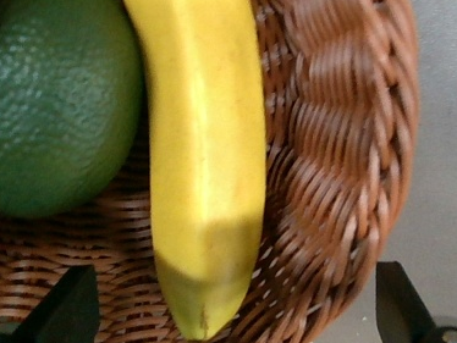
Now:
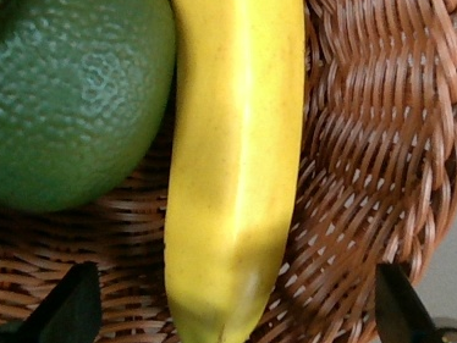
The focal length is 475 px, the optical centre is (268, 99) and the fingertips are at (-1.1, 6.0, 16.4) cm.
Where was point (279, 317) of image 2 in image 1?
[264, 296]
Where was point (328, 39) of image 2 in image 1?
[291, 34]
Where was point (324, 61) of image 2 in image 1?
[292, 55]
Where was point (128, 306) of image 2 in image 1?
[138, 293]
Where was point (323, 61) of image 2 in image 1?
[291, 55]
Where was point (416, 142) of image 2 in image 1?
[366, 124]
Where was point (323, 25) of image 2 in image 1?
[285, 22]
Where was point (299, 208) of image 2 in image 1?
[282, 192]
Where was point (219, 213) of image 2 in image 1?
[187, 206]
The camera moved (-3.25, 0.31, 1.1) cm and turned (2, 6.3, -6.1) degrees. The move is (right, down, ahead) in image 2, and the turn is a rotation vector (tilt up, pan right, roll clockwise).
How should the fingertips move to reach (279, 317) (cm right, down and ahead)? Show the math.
Same point in image 1: (264, 296)
Lens distortion: small
Without the rotation = (264, 296) rotated by (-2, -6.3, 6.1) degrees = (189, 313)
Disparity in x = 189 - 279 = -90 px
Pixels from centre = 189 - 268 = -79 px
Depth = (focal length * move right - pixels from centre * move ahead) / disparity = (475 * (-3.25) - (-79) * 1.1) / (-90) = (-1543.75 - (-86.9)) / (-90) = -1456.85 / (-90) = 16.2 cm
Right of the camera = (x - centre x) * depth / focal length = (279 - 268) * 16.2 / 475 = 0.4 cm
Down from the camera = (y - centre y) * depth / focal length = (317 - 99) * 16.2 / 475 = 7.4 cm
Offset = (right, down, depth) - fingertips = (0.4, 7.4, 16.2) - (-1.1, 6.0, 16.4) = (1.5, 1.4, -0.2) cm
Between the fingers? maybe
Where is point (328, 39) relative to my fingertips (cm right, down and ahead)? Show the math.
Same point in image 1: (291, 34)
Lens distortion: small
Without the rotation = (291, 34) rotated by (-2, -6.3, 6.1) degrees = (245, 51)
Disparity in x = 245 - 328 = -83 px
Pixels from centre = 245 - 268 = -23 px
Depth = (focal length * move right - pixels from centre * move ahead) / disparity = (475 * (-3.25) - (-23) * 1.1) / (-83) = (-1543.75 - (-25.3)) / (-83) = -1518.45 / (-83) = 18.3 cm
Right of the camera = (x - centre x) * depth / focal length = (328 - 268) * 18.3 / 475 = 2.3 cm
Down from the camera = (y - centre y) * depth / focal length = (39 - 99) * 18.3 / 475 = -2.3 cm
Offset = (right, down, depth) - fingertips = (2.3, -2.3, 18.3) - (-1.1, 6.0, 16.4) = (3.4, -8.3, 1.9) cm
Between the fingers? no
